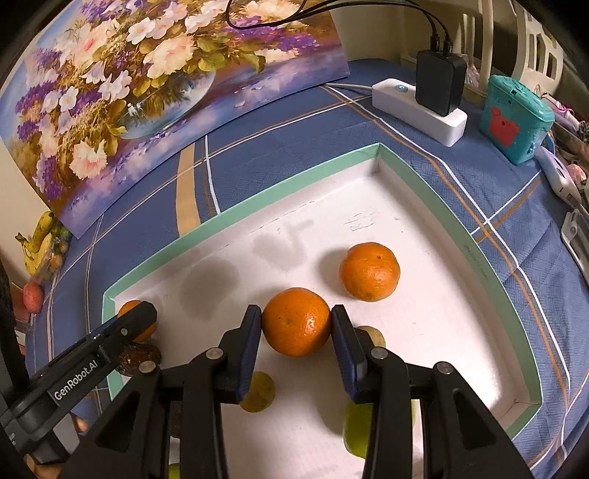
Operator: From the spot at pixel 369,388, how far is the white power strip near 415,111 in centimeters? Answer in a sentence.
Robot: That's roughly 25.6 cm.
Operator: Between the white power strip near 415,111 and the tray floor near 423,228, which is at greater depth? Answer in a sentence.
Robot: The farther one is the white power strip.
Operator: Going by depth from the camera, is the spot at pixel 369,388 the nearer one relative to the spot at pixel 165,89? Answer yes or no.
Robot: Yes
Operator: Please report the distance between the lens and the spot at pixel 212,413. I need it in centimeters. Tell me briefly.
Robot: Roughly 4.7 cm from the viewpoint.
Operator: Is the spot at pixel 125,190 further away from the camera than the spot at pixel 370,324? Answer yes or no.
Robot: Yes
Operator: what is distance of the spot at pixel 322,419 to the camera
I need it in centimeters. Tell me briefly.
Robot: Close to 11.1 cm.
Operator: How far from the camera would you say the spot at pixel 440,206 is in centimeters? Tell me briefly.
Robot: 12.6 cm, roughly.
